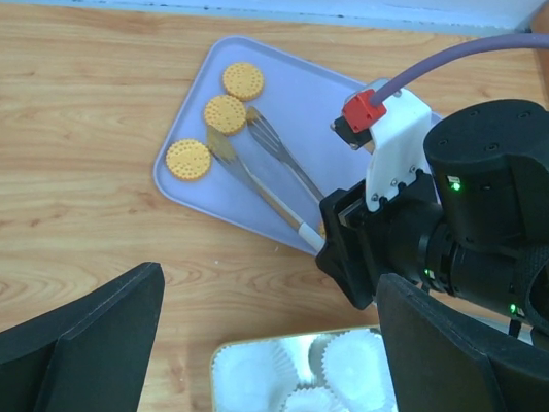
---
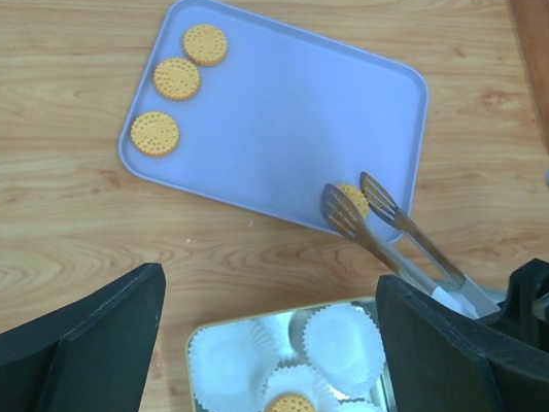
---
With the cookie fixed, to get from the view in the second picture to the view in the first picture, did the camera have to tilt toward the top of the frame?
yes
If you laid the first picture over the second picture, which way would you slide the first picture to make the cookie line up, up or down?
up
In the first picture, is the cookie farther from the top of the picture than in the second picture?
yes
